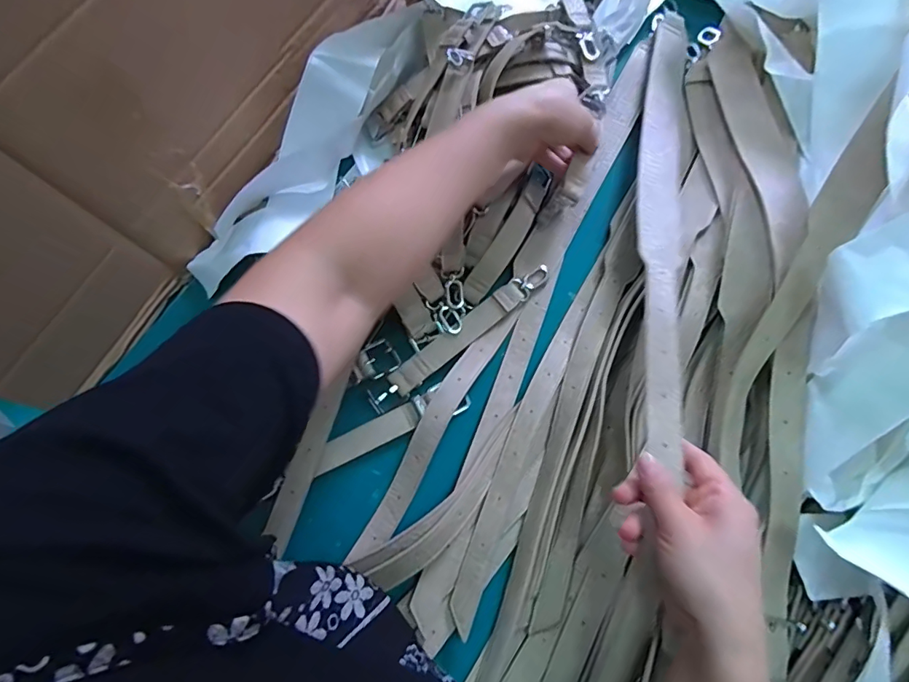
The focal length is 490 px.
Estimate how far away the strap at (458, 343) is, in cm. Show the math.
Opposite edges: (373, 406), (545, 266)
True size ≈ 21.2 cm
Apparent size = √((545 − 373)² + (406 − 266)²) = 222 px
Depth = focal length × true size / apparent size = 490 × 21.2 / 222 = 46.8 cm
